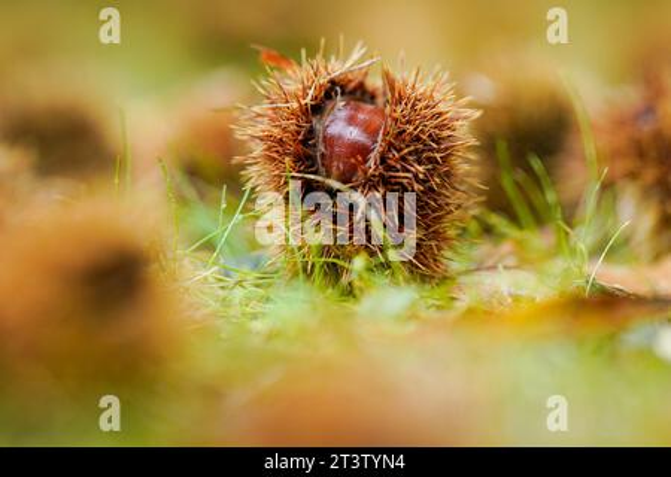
Which has the larger depth value, the spot at pixel (61,257) or the shiny brown chestnut nut @ (348,139)?
[1] the shiny brown chestnut nut @ (348,139)
[2] the spot at pixel (61,257)

1

Of the spot at pixel (72,355) and the spiky chestnut burr @ (364,145), which has the smaller depth?
[1] the spiky chestnut burr @ (364,145)
[2] the spot at pixel (72,355)

2

What distance is the spot at pixel (518,236) from the camera at?
[1] 0.39 m
[2] 0.21 m
[3] 0.73 m

1

